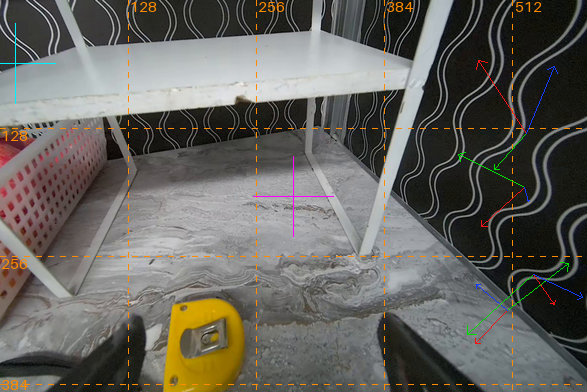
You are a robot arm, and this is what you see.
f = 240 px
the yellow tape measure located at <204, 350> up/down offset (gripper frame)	3 inches down
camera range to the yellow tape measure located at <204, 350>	6 inches
